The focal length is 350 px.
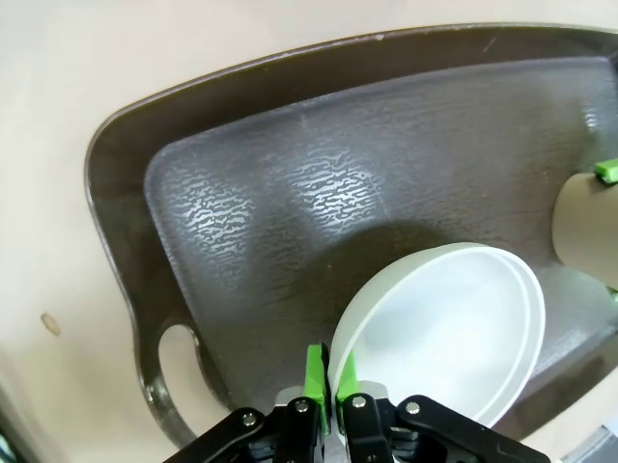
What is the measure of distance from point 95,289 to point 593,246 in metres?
0.28

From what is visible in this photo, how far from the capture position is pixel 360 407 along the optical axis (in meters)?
0.09

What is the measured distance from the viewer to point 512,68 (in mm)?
176

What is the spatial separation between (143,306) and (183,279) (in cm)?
2.5

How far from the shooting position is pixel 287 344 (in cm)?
18.1

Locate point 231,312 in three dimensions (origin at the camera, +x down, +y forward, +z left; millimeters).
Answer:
(37, 171, 36)

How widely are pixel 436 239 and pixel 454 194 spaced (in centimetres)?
2.8

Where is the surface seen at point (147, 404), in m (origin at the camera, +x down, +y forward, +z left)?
(0.093, 0.169, 0.087)

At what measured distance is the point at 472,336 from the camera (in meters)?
0.17

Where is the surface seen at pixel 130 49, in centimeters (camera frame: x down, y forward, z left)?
(-8.9, 13.4, 8.1)

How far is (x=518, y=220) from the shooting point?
197 mm

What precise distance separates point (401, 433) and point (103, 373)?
15.7cm

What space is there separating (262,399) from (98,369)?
3.69 inches

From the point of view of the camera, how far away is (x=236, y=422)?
0.09m

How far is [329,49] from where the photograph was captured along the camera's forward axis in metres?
0.14

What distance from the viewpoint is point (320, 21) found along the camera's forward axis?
0.15 metres

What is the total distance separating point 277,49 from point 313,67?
20 millimetres

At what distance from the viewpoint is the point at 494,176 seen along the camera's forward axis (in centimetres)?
19.0
